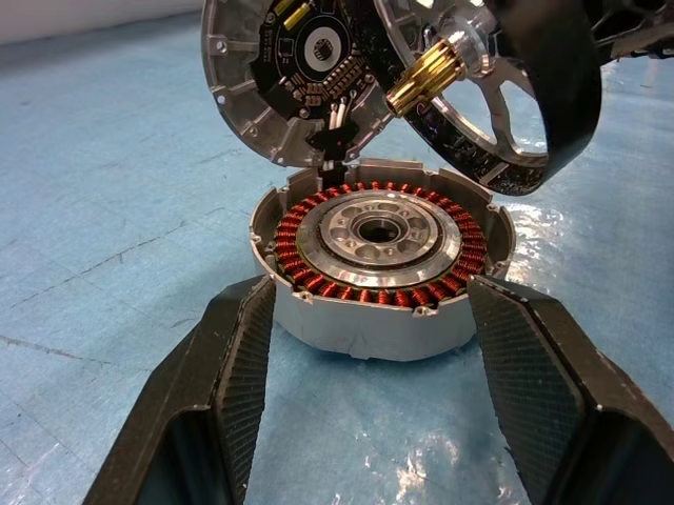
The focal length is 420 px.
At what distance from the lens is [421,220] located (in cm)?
15.7

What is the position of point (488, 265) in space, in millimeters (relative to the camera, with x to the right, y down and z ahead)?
(55, 2, 150)

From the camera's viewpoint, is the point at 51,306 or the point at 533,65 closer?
the point at 533,65

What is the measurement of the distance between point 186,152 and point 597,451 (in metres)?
0.275

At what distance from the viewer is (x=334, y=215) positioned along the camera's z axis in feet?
0.532

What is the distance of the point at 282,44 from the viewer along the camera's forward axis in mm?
147

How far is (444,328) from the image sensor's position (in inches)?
4.88

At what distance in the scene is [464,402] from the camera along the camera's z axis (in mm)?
132

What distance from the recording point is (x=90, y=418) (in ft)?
0.419

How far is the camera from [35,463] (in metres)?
0.118

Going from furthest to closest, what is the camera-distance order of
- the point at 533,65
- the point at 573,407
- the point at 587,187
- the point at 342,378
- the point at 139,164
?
1. the point at 139,164
2. the point at 587,187
3. the point at 342,378
4. the point at 533,65
5. the point at 573,407

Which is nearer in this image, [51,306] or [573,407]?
[573,407]

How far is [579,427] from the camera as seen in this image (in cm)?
6.0

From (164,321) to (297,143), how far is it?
88 mm

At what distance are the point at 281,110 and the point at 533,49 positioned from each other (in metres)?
0.101

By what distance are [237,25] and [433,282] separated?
10.7cm

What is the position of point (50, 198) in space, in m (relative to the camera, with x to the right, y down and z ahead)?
(-0.165, -0.035, 0.232)

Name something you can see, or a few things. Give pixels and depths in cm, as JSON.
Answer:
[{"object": "motor housing", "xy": [379, 254], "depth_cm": 14.5}]
